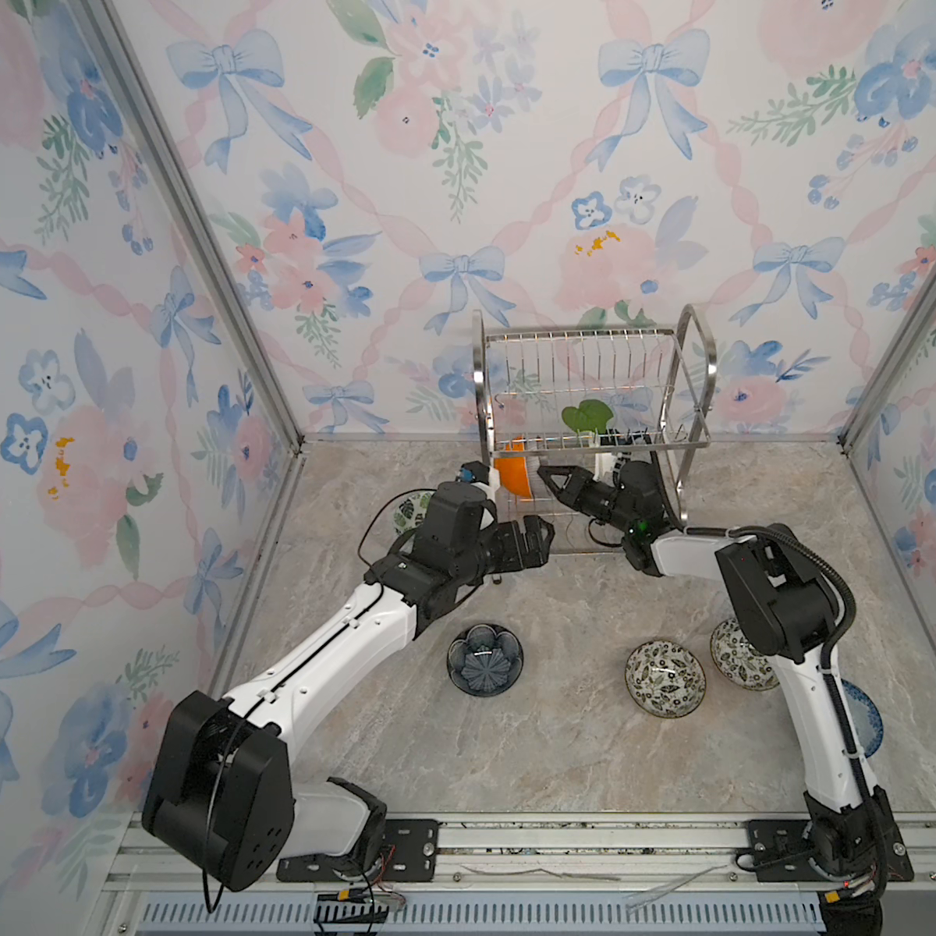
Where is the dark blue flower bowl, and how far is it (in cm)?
(484, 660), 90.7 cm
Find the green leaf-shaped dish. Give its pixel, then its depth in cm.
(589, 416), 87.7 cm
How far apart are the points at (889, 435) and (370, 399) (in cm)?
104.5
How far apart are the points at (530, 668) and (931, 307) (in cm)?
90.7
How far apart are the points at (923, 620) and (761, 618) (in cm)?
59.7
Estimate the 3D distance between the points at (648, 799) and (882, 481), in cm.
80.7
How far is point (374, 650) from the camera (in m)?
0.54
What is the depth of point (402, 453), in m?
1.20
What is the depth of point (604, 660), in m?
0.92
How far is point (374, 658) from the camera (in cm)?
53.6
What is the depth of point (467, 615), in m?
0.97
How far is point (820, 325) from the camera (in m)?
1.07
